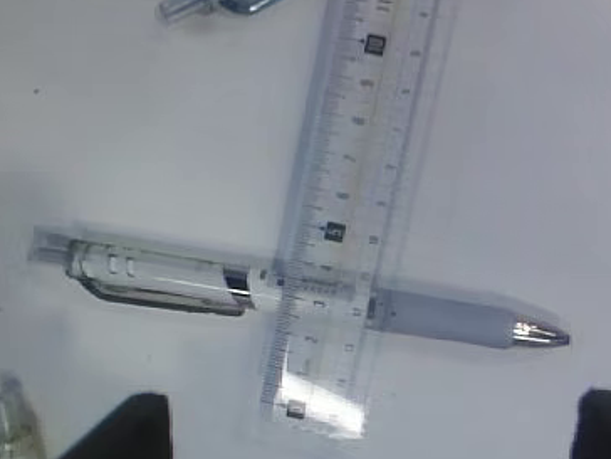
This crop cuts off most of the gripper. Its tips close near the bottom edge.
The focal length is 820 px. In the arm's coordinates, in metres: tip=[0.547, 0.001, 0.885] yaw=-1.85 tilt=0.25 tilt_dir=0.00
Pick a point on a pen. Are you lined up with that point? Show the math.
Pen: at (118, 273)
Going straight down, the gripper lands at: (394, 301)
Error right in the image ≈ -0.074 m
Error up in the image ≈ 0.007 m
Image right, in the arm's axes = (cos(yaw), sin(yaw)) = (cos(-1.85), sin(-1.85)) = (-0.276, -0.961)
Image up, in the arm's axes = (-sin(yaw), cos(yaw)) = (0.961, -0.276)
Move = error right * image right + error up * image up = -0.074 * (-0.276, -0.961) + 0.007 * (0.961, -0.276) = (0.027, 0.069) m
New position = tip + move = (0.547, 0.001) + (0.027, 0.069) = (0.574, 0.070) m
Length of the move = sqrt(0.027^2 + 0.069^2) = 0.074 m
Lined up (within 0.02 m)? 0.074 >= 0.02, so no
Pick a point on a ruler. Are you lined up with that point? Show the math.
Ruler: at (391, 24)
Going straight down, the gripper lands at: (394, 301)
Error right in the image ≈ -0.001 m
Error up in the image ≈ 0.073 m
Image right, in the arm's axes = (cos(yaw), sin(yaw)) = (cos(-1.85), sin(-1.85)) = (-0.276, -0.961)
Image up, in the arm's axes = (-sin(yaw), cos(yaw)) = (0.961, -0.276)
Move = error right * image right + error up * image up = -0.001 * (-0.276, -0.961) + 0.073 * (0.961, -0.276) = (0.070, -0.019) m
New position = tip + move = (0.547, 0.001) + (0.070, -0.019) = (0.617, -0.018) m
Length of the move = sqrt(0.070^2 + (-0.019)^2) = 0.073 m
Lined up (within 0.02 m)? 0.073 >= 0.02, so no
